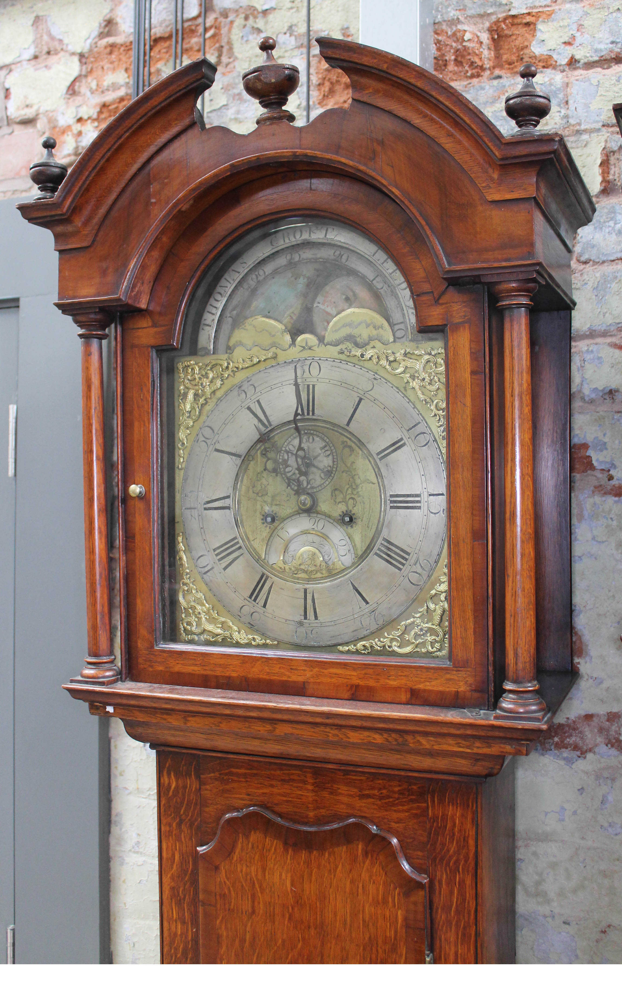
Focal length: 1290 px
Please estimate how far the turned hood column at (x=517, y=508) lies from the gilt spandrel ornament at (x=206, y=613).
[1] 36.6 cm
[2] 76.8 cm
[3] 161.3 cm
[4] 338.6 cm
1
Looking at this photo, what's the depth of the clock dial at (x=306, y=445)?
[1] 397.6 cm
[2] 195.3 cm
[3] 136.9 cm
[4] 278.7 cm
3
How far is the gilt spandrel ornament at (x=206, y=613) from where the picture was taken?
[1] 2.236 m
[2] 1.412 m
2
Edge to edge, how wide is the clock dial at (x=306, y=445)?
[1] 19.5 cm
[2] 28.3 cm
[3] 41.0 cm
2
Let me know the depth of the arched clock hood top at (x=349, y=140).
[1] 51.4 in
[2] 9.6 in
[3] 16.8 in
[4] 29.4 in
1
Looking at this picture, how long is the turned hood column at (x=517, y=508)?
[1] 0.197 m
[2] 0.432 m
2
